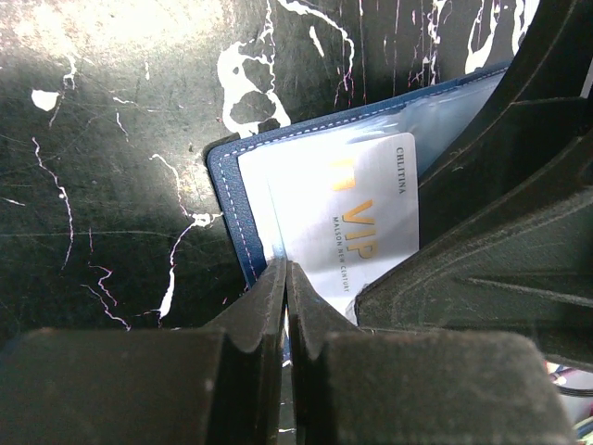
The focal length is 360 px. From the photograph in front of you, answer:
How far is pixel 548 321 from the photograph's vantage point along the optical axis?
0.375ft

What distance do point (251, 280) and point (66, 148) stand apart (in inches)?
3.12

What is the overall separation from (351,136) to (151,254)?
83mm

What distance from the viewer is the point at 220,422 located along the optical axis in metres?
0.033

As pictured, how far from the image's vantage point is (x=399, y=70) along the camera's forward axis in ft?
0.520

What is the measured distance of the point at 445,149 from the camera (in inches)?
5.61

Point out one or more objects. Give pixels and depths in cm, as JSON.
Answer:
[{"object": "white VIP card", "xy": [371, 218], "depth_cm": 14.4}]

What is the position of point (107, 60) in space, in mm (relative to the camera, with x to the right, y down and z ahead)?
(-52, -47, 102)

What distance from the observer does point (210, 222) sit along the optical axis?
133 millimetres

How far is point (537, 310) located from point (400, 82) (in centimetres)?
10.6

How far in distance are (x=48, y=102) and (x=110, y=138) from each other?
1.8 centimetres

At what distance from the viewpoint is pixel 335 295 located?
0.523 feet

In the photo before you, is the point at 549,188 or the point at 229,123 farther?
the point at 229,123

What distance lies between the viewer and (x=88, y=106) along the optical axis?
0.103 m

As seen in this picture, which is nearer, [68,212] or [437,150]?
[68,212]

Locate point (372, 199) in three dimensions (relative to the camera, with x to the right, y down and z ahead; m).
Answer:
(0.032, -0.010, 0.140)

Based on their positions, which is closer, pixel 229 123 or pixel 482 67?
pixel 229 123

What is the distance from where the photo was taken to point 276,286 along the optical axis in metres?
0.111
